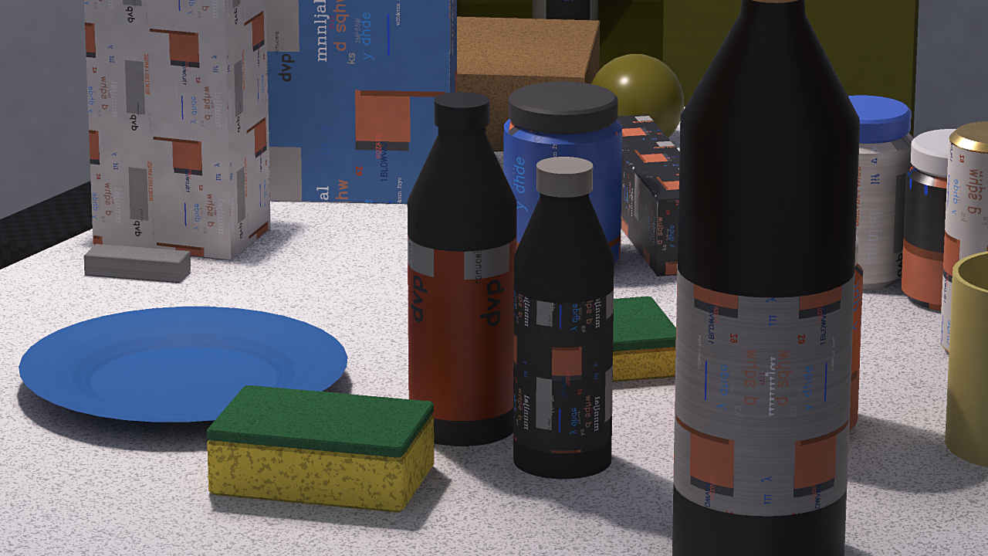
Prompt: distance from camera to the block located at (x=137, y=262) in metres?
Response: 2.25

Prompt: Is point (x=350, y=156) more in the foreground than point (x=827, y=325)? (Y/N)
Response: N

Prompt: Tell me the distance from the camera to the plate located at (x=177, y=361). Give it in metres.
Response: 2.11

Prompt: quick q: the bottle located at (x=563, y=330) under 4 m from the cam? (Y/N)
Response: Y

